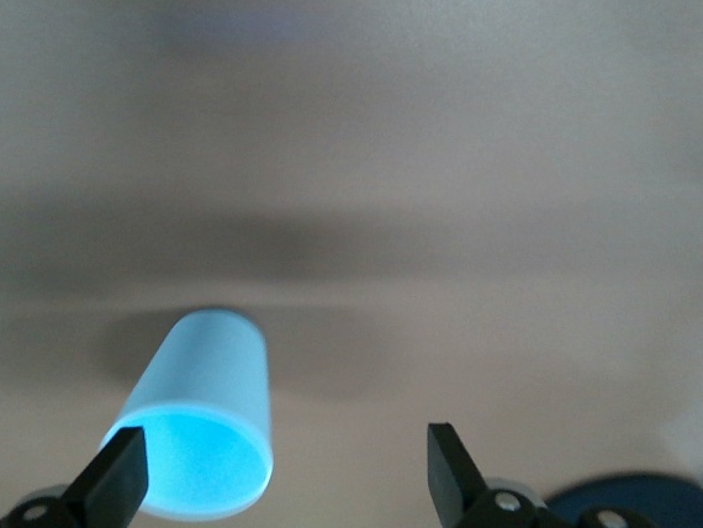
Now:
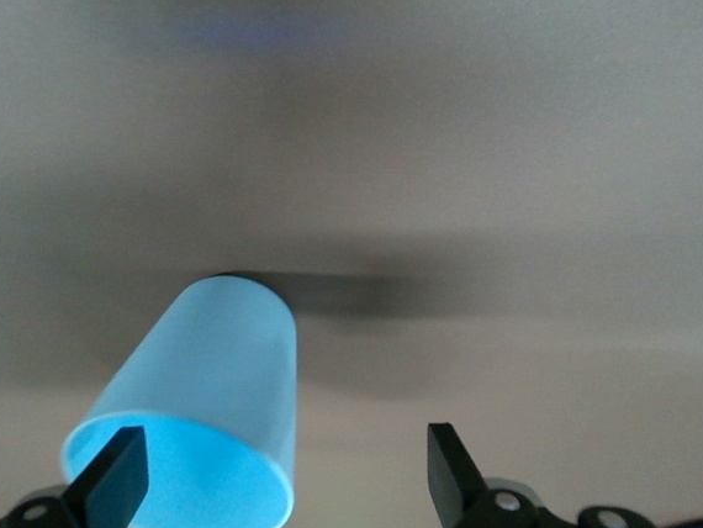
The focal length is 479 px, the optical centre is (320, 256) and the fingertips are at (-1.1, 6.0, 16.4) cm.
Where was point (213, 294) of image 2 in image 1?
[204, 321]
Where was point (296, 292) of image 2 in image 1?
[268, 319]
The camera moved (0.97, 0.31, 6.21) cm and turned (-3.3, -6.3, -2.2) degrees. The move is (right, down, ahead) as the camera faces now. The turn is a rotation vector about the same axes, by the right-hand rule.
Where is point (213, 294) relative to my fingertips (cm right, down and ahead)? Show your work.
Match in image 1: (204, 321)
Lens distortion: small
Corrected for the turn = (204, 321) rotated by (3.3, 6.3, 2.2) degrees = (257, 289)
Shift in x = 257 - 213 = 44 px
Pixels from centre = 257 - 320 = -63 px
Depth = (focal length · move right - pixels from centre · move ahead) / shift = (479 · 0.97 - (-63) · 6.21) / 44 = (464.63 - (-391.23)) / 44 = 855.86 / 44 = 19.5 cm
Right of the camera = (x - centre x) · depth / focal length = (213 - 320) · 19.5 / 479 = -4.4 cm
Down from the camera = (y - centre y) · depth / focal length = (294 - 256) · 19.5 / 479 = 1.5 cm
Offset = (right, down, depth) - fingertips = (-4.4, 1.5, 19.5) - (-1.1, 6.0, 16.4) = (-3.3, -4.5, 3.1) cm
Between the fingers? no
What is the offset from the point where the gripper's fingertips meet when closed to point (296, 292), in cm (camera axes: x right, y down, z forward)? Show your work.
Match in image 1: (268, 319)
Lens distortion: small
Corrected for the turn = (268, 319) rotated by (3.3, 6.3, 2.2) degrees = (319, 290)
Shift in x = 319 - 296 = 23 px
Pixels from centre = 319 - 320 = -1 px
Depth = (focal length · move right - pixels from centre · move ahead) / shift = (479 · 0.97 - (-1) · 6.21) / 23 = (464.63 - (-6.21)) / 23 = 470.84 / 23 = 20.5 cm
Right of the camera = (x - centre x) · depth / focal length = (296 - 320) · 20.5 / 479 = -1.0 cm
Down from the camera = (y - centre y) · depth / focal length = (292 - 256) · 20.5 / 479 = 1.5 cm
Offset = (right, down, depth) - fingertips = (-1.0, 1.5, 20.5) - (-1.1, 6.0, 16.4) = (0.1, -4.5, 4.1) cm
Between the fingers? no
